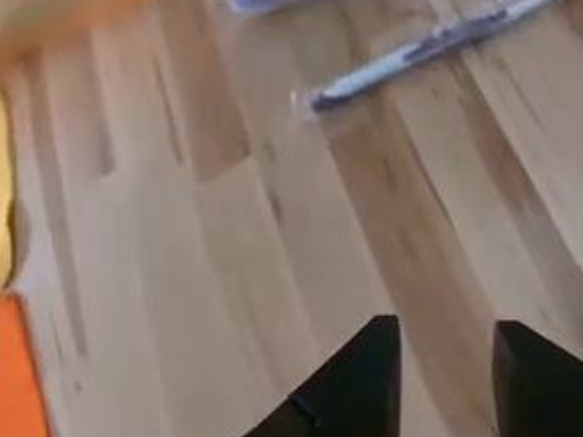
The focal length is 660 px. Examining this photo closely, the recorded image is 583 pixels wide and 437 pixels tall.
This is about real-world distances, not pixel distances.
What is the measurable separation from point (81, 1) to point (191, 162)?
176mm

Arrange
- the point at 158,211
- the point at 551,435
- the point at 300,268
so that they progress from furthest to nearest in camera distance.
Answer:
the point at 158,211
the point at 300,268
the point at 551,435

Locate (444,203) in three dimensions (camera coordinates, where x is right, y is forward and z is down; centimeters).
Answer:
(7.9, 33.3, -0.8)

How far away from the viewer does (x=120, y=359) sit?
39.3cm

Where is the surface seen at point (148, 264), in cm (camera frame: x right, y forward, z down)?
(-8.4, 41.1, 2.8)

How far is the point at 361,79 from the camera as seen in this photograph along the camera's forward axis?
383 millimetres

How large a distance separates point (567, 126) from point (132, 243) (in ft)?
0.873

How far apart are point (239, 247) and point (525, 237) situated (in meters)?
0.162

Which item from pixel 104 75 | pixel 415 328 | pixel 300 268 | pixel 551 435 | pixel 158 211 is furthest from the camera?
pixel 104 75

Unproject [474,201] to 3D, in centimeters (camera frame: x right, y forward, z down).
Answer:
(9.3, 32.5, -0.9)

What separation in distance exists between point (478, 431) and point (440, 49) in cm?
21.0

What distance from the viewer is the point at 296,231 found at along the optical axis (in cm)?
37.0

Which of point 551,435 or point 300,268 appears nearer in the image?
point 551,435

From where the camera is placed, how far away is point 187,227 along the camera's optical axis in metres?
0.408

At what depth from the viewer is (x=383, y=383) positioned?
80 millimetres

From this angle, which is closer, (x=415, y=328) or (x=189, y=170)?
(x=415, y=328)

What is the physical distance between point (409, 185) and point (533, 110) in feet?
0.247

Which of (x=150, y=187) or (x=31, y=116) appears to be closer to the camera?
(x=150, y=187)

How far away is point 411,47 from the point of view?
37.8 cm

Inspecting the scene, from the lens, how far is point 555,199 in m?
0.305

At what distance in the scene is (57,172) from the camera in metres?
0.481

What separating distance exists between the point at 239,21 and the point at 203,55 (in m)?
0.034

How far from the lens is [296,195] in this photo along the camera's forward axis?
0.380 metres
